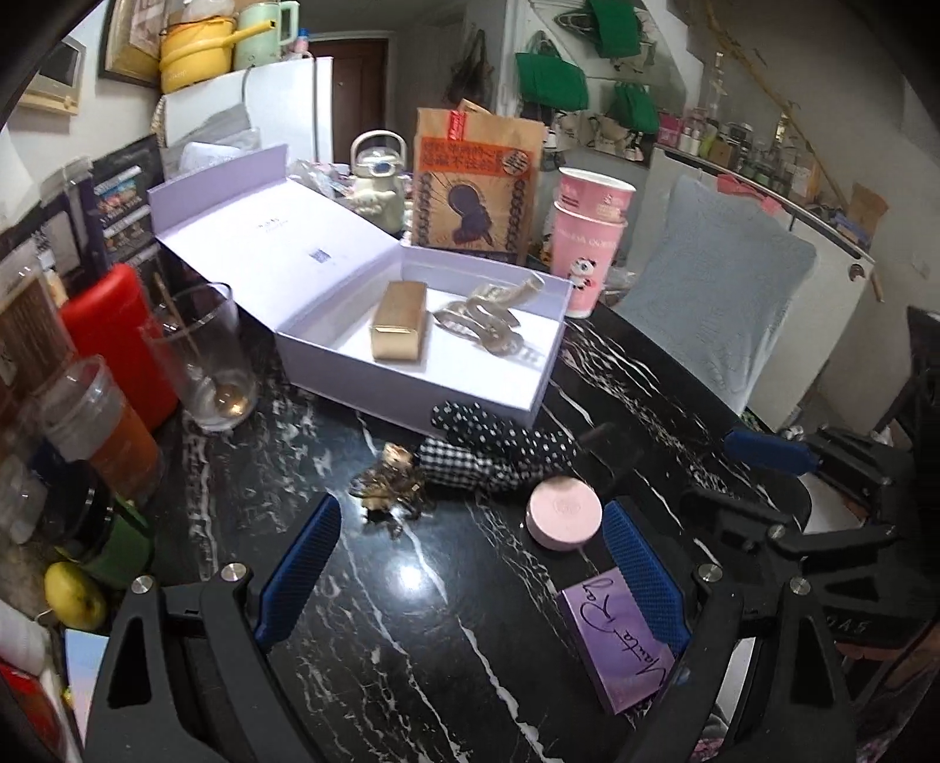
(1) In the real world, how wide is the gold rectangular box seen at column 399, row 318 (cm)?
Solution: 5.0
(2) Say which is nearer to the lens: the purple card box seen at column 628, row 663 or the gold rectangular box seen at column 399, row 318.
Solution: purple card box
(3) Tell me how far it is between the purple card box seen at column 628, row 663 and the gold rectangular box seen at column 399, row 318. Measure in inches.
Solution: 12.8
